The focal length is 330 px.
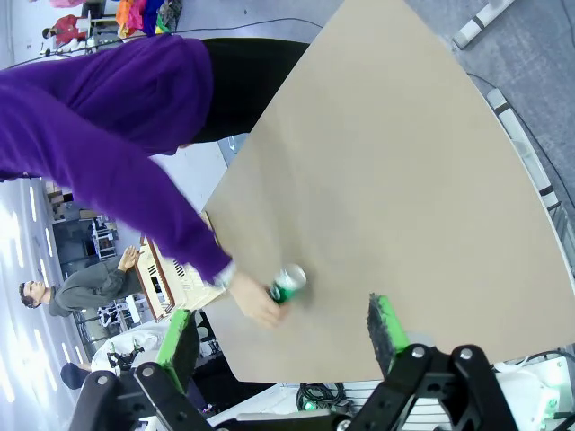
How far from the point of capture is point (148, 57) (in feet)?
1.90

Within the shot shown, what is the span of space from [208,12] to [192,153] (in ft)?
4.45

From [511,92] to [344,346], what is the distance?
3.303ft

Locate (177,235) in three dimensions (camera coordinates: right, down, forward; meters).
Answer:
(-0.191, 0.023, 0.537)

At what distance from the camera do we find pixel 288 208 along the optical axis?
0.68 m

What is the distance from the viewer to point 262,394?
2137 mm

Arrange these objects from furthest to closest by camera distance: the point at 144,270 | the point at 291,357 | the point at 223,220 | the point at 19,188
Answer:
the point at 19,188
the point at 144,270
the point at 223,220
the point at 291,357

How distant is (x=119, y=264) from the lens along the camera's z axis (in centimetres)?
184.2

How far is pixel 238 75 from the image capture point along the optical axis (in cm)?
73.1

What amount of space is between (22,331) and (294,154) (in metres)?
4.66

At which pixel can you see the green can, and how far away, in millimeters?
(289, 283), 652 millimeters

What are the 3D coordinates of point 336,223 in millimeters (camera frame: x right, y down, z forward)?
(88, 2, 580)

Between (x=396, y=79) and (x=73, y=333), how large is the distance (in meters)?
7.55

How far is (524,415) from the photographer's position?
1.277 feet

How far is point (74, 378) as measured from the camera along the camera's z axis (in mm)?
1522

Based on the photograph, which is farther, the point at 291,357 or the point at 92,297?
the point at 92,297

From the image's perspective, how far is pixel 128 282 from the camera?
1877 millimetres

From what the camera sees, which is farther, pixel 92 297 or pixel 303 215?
pixel 92 297
